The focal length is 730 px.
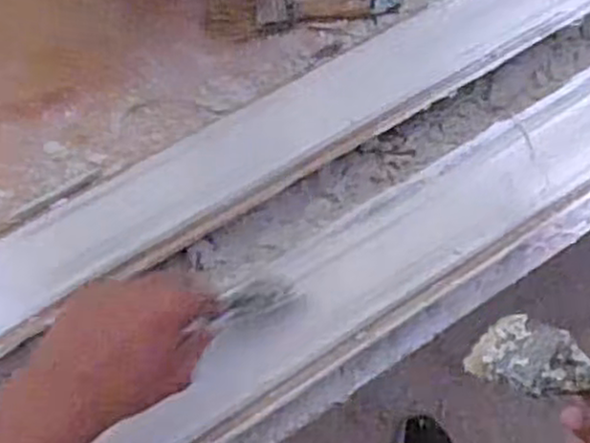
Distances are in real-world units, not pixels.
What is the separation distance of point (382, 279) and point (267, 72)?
245 mm

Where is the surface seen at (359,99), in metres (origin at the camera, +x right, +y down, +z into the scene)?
(0.059, -0.112, 0.658)

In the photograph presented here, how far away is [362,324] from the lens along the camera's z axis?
0.600 m

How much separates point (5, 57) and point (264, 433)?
1.459 ft

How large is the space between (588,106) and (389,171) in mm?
193

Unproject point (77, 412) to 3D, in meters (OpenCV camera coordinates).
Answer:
(-0.126, 0.111, 0.437)

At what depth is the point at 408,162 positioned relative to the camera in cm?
69.5

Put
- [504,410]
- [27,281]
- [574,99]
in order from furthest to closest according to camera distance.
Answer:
[504,410]
[574,99]
[27,281]

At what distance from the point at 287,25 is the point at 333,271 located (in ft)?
0.878

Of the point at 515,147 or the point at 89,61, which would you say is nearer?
the point at 515,147

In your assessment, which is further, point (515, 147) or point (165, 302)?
point (515, 147)

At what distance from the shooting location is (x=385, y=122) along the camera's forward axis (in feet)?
2.209

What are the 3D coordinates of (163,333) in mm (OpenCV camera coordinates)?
(-88, 74, 498)

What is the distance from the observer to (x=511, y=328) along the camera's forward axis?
1.870 feet

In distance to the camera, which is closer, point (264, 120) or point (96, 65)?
point (264, 120)

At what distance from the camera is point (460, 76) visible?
680mm

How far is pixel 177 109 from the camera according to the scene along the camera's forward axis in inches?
27.78

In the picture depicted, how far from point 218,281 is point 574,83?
0.380 m

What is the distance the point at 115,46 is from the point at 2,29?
0.117m

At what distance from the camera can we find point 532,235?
2.156ft

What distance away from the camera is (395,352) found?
0.646 metres

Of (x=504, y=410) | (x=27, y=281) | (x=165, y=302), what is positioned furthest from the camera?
(x=504, y=410)

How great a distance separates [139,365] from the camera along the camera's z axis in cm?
48.1
